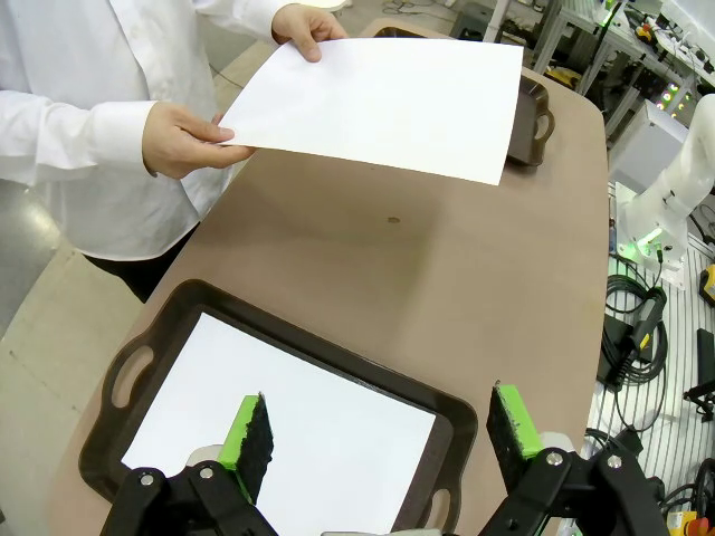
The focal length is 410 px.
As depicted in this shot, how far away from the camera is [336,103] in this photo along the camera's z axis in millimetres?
390

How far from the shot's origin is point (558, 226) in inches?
23.92

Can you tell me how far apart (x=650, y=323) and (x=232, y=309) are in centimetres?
76.7

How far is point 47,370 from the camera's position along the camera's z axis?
1.192 meters

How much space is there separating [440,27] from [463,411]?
2851 millimetres

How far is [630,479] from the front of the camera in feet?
0.249

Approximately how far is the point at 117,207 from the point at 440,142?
0.458m

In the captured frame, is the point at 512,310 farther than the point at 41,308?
No

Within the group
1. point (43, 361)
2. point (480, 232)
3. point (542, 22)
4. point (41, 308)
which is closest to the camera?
point (480, 232)

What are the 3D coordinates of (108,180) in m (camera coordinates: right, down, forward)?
(-0.337, -0.124, 0.473)

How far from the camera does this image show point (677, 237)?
724 millimetres

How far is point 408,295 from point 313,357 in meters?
0.148

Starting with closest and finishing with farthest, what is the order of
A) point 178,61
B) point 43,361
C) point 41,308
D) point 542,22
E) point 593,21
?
point 178,61 → point 43,361 → point 41,308 → point 593,21 → point 542,22

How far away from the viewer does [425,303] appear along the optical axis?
20.35 inches

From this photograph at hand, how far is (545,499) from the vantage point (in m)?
0.076

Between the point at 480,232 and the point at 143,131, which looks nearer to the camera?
the point at 143,131

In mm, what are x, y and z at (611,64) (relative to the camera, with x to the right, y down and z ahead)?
(1689, -1362, 2027)

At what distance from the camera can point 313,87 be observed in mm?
411

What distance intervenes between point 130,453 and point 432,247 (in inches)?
18.70

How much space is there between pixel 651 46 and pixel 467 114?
2269 mm

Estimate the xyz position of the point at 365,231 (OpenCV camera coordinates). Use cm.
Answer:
(1.5, -5.4, 55.6)

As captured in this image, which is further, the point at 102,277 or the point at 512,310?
the point at 102,277

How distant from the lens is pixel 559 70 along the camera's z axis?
6.225 ft
